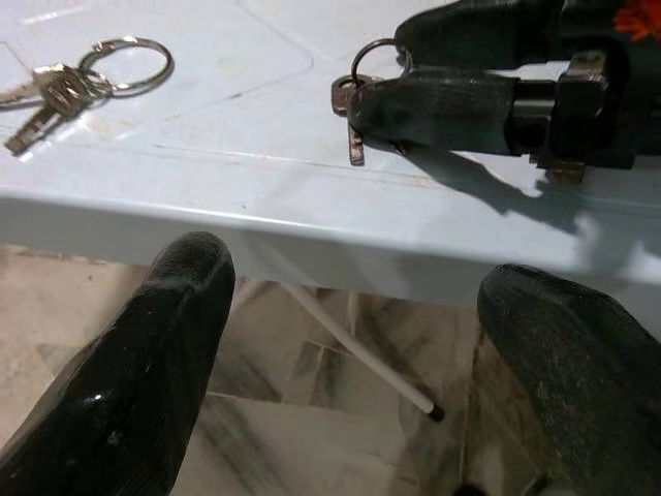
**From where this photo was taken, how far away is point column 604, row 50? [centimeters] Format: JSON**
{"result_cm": 10.2}

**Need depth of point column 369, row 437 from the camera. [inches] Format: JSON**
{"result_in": 32.2}

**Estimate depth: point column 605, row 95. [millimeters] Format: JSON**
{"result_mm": 103}

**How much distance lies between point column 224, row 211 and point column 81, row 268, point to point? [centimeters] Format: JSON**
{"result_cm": 94.1}

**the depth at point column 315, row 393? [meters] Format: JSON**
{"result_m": 0.842}

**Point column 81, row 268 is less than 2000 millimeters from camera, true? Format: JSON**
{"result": true}

